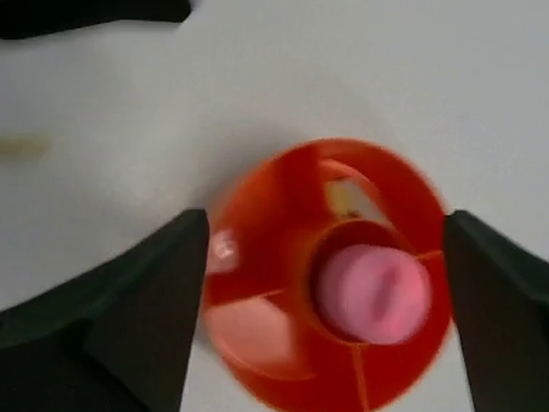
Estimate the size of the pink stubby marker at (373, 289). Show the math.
Actual span ≈ 4.2 cm
Endpoints: (367, 341), (379, 247)
Apparent span = √((379 - 367)² + (341 - 247)²) = 95 px
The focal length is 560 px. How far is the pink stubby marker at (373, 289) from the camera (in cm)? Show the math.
Depth = focal length × actual span / apparent span = 560 × 4.2 / 95 = 24.8 cm
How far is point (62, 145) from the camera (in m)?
0.33
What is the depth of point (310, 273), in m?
0.28
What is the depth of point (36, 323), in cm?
7.5
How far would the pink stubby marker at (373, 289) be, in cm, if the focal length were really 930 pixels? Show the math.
Depth = focal length × actual span / apparent span = 930 × 4.2 / 95 = 41.1 cm
